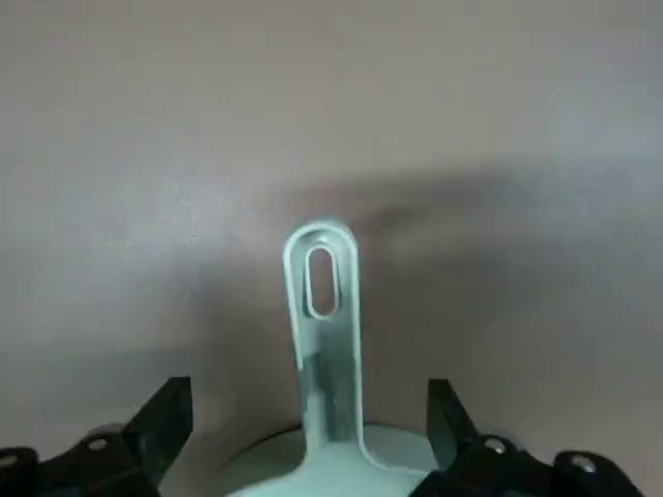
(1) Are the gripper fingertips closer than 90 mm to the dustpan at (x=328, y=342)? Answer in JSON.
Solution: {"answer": true}
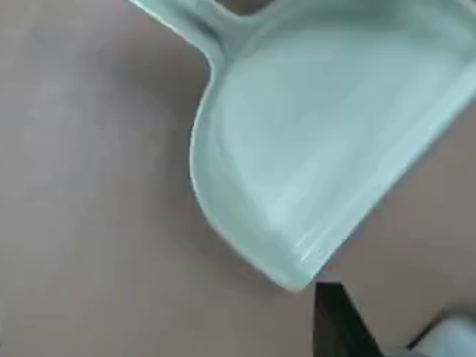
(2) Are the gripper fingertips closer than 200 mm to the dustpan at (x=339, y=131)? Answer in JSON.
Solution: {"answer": false}
